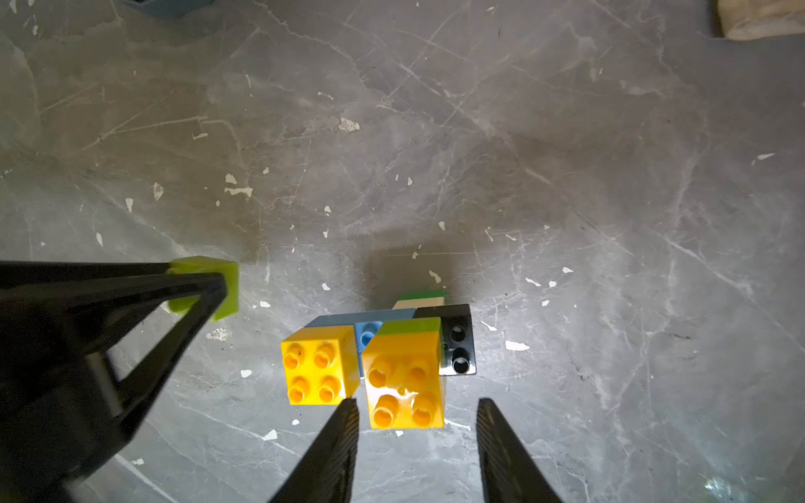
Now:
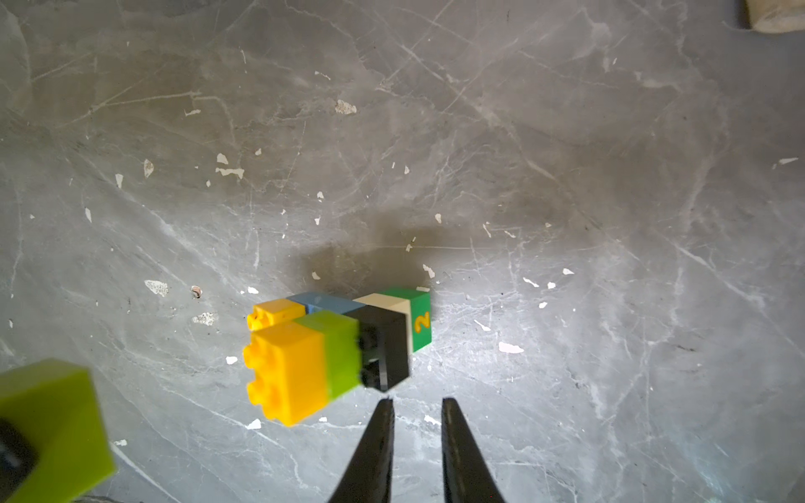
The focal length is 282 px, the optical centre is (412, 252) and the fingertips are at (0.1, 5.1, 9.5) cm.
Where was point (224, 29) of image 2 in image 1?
[228, 56]
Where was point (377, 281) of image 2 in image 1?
[386, 288]
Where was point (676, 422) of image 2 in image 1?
[677, 408]
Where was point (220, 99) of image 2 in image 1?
[227, 122]
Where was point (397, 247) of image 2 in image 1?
[403, 255]
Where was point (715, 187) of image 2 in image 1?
[700, 184]
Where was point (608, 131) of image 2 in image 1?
[598, 136]
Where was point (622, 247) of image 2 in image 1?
[617, 244]
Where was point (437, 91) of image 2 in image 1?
[436, 106]
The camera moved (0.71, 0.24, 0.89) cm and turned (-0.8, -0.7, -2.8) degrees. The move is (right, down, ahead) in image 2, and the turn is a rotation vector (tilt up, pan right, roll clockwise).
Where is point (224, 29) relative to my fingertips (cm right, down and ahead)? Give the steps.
Same point in image 1: (228, 56)
Lens distortion: small
Without the rotation = (228, 56) rotated by (0.8, 0.7, 2.8) degrees = (241, 43)
Shift in x = 241 − 224 = 17 px
Pixels from centre = 241 − 412 = -171 px
Depth = (focal length × move right − pixels from centre × move ahead) / shift = (282 × 0.71 − (-171) × 0.89) / 17 = (200.22 − (-152.19)) / 17 = 352.41 / 17 = 20.7 cm
Right of the camera ≈ -13.9 cm
Down from the camera ≈ -15.3 cm
From the fingertips = (right, down, depth) − fingertips = (-13.9, -15.3, 20.7) − (0.1, 5.1, 9.5) = (-14.0, -20.4, 11.2) cm
Between the fingers? no
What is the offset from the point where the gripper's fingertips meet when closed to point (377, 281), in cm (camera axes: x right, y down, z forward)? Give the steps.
Same point in image 1: (386, 288)
Lens distortion: small
Without the rotation = (386, 288) rotated by (0.8, 0.7, 2.8) degrees = (388, 283)
Shift in x = 388 − 377 = 11 px
Pixels from centre = 388 − 412 = -24 px
Depth = (focal length × move right − pixels from centre × move ahead) / shift = (282 × 0.71 − (-24) × 0.89) / 11 = (200.22 − (-21.36)) / 11 = 221.58 / 11 = 20.1 cm
Right of the camera ≈ -2.5 cm
Down from the camera ≈ 1.9 cm
From the fingertips = (right, down, depth) − fingertips = (-2.5, 1.9, 20.1) − (0.1, 5.1, 9.5) = (-2.6, -3.2, 10.6) cm
Between the fingers? no
